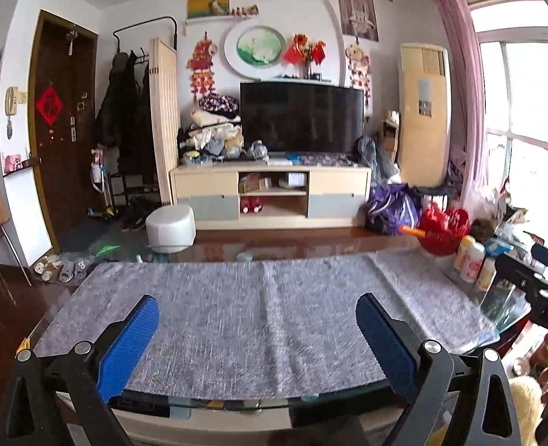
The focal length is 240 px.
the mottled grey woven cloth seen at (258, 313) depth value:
0.5 meters
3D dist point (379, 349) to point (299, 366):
0.3 meters
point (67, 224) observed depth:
1.7 meters
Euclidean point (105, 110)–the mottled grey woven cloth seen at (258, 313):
2.1 meters
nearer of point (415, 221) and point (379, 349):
point (379, 349)
